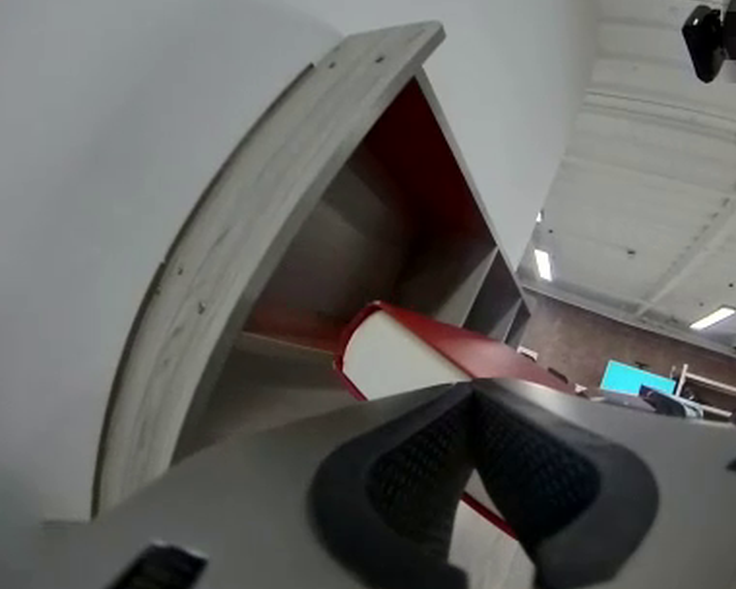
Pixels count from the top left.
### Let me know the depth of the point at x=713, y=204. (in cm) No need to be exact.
119

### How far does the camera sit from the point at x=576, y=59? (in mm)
739

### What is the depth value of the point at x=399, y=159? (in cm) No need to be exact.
32

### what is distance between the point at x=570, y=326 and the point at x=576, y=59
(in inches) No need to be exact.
195

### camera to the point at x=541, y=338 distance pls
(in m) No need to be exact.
4.74

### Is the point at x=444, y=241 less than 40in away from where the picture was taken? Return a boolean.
true

